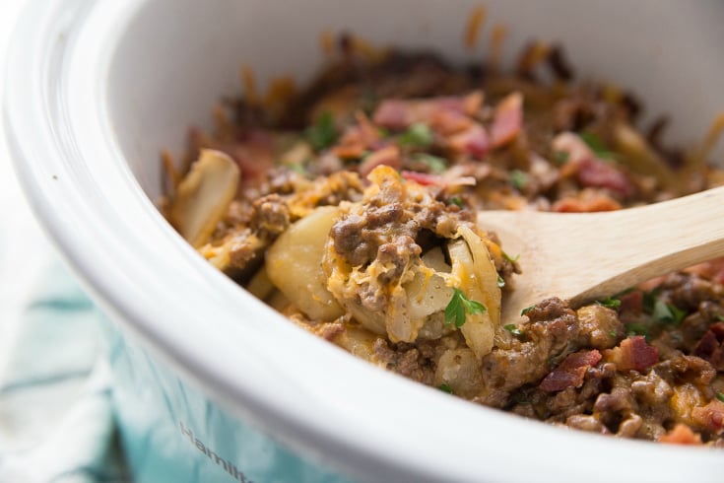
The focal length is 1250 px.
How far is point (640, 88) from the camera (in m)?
0.57
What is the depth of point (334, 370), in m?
0.32
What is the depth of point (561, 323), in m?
0.39
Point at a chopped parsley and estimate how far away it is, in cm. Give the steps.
Pixel: (461, 308)
Opposite edges: (445, 314), (479, 302)
Apparent size = sqrt((479 - 445)^2 + (314 - 302)^2) = 36 px
Physical size ≈ 1.1 cm
Distance from the camera = focal length * physical size / apparent size = 1250 * 1.1 / 36 = 38.2 cm
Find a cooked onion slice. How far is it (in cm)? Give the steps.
Pixel: (476, 289)
Opposite edges: (466, 227), (487, 353)
Apparent size = sqrt((487 - 466)^2 + (353 - 227)^2) = 128 px
Physical size ≈ 4.0 cm
Distance from the camera = focal length * physical size / apparent size = 1250 * 4.0 / 128 = 39.1 cm
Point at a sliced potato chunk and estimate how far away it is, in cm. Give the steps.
Pixel: (304, 264)
Opposite edges: (302, 218), (309, 317)
Apparent size = sqrt((309 - 302)^2 + (317 - 218)^2) = 99 px
Physical size ≈ 3.3 cm
Distance from the camera = focal length * physical size / apparent size = 1250 * 3.3 / 99 = 41.7 cm
